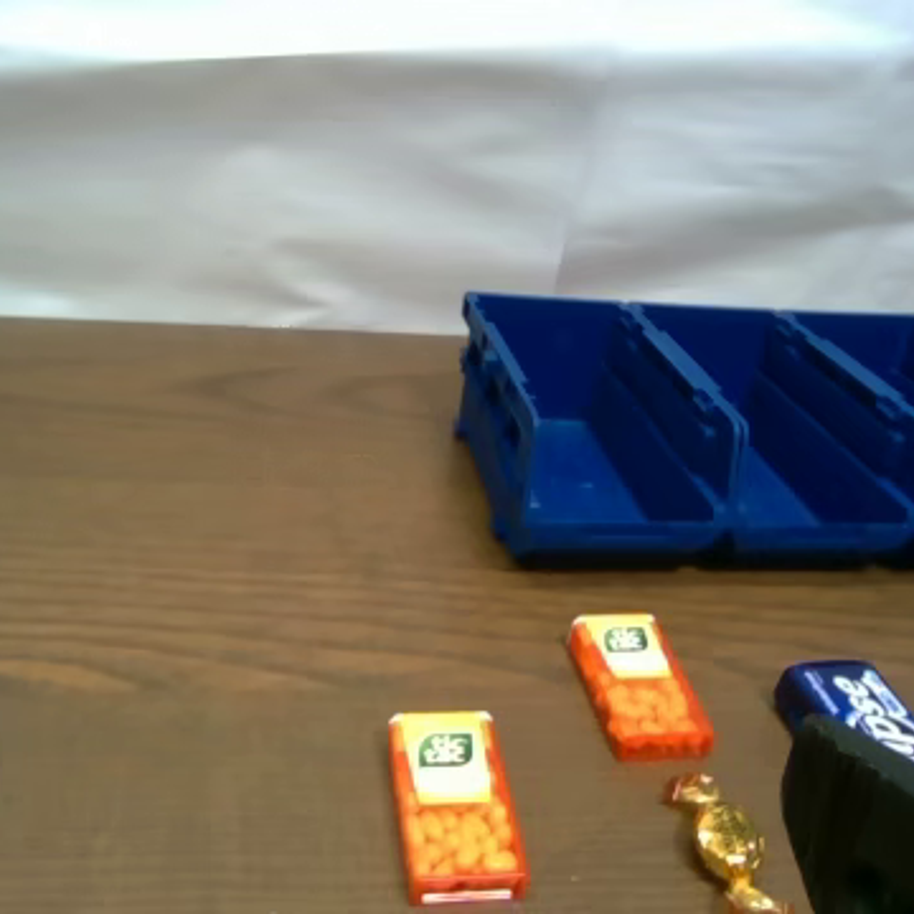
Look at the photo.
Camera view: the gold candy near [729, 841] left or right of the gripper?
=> right
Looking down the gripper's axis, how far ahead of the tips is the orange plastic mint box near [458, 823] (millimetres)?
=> 115mm
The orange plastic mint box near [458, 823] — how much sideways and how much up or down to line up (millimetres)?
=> 21mm right, then 149mm down
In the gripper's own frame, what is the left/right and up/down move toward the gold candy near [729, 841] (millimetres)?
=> 109mm right, then 155mm down
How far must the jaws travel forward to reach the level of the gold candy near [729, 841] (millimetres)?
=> 118mm
